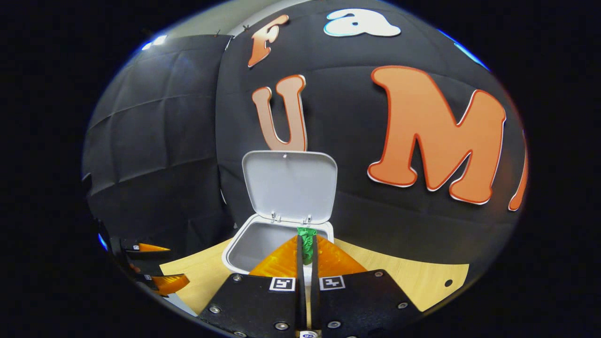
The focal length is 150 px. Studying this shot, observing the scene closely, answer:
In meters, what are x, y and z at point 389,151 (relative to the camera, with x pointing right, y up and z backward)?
(0.265, 0.074, -0.396)

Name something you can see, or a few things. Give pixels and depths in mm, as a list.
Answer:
- green crumpled paper (308, 236): 126 mm

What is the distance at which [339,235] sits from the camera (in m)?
0.651

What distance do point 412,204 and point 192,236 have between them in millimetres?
1184

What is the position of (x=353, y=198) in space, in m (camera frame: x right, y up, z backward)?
(0.197, -0.108, -0.535)

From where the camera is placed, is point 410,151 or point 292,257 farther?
point 410,151

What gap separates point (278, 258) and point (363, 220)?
0.549m

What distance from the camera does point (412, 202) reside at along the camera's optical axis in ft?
1.318

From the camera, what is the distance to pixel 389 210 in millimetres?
467

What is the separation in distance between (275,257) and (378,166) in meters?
0.438

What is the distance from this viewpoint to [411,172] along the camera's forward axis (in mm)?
372

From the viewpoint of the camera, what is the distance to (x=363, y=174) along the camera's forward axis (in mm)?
478

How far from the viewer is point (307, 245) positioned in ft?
0.374

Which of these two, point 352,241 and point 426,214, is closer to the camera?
point 426,214

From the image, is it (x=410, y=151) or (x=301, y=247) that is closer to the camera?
(x=301, y=247)

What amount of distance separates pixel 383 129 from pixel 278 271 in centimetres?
45.8

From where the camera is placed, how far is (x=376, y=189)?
469 millimetres

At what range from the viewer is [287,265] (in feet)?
0.261
